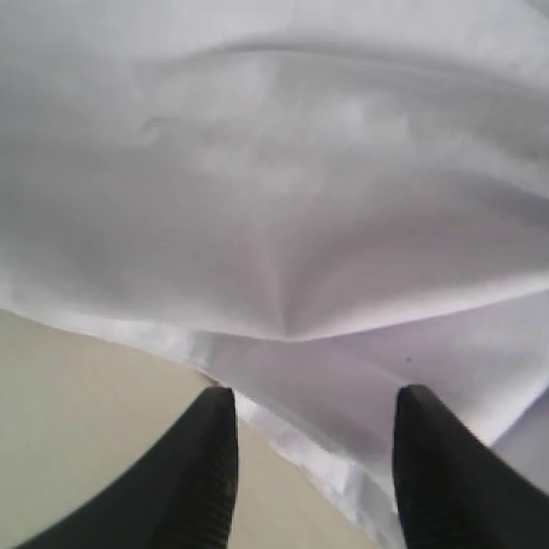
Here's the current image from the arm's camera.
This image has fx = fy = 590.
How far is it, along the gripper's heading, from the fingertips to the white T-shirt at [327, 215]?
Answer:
8.7 cm.
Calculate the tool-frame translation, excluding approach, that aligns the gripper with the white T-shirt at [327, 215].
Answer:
0.5 cm to the right, then 2.1 cm up.
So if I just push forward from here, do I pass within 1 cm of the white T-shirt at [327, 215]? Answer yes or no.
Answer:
No.
